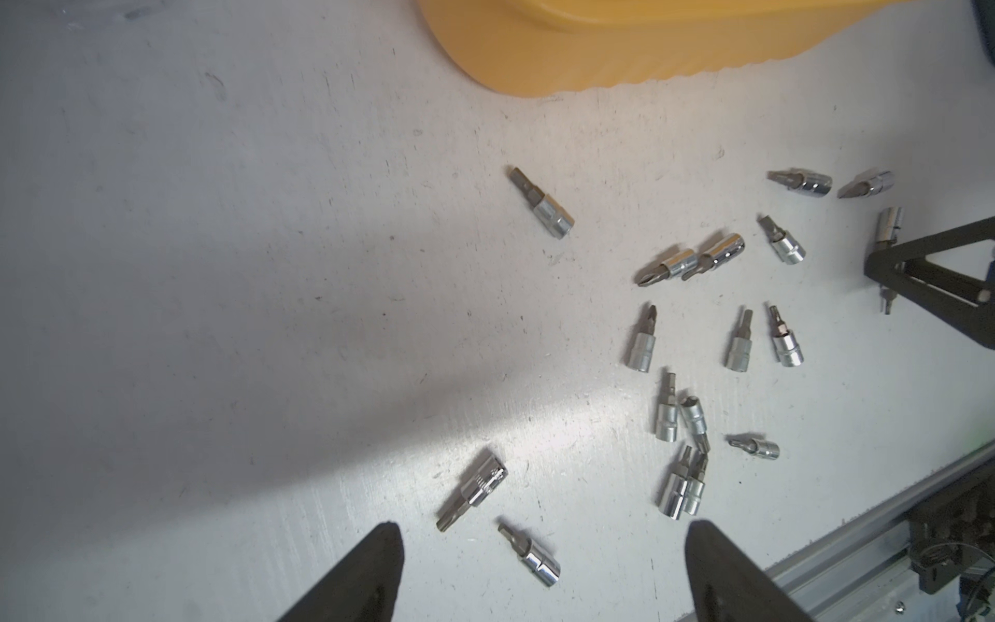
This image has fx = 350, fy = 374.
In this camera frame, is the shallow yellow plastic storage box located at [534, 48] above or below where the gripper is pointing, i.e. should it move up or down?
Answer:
up
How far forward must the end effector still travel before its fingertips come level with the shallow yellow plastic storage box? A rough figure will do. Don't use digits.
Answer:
seven centimetres
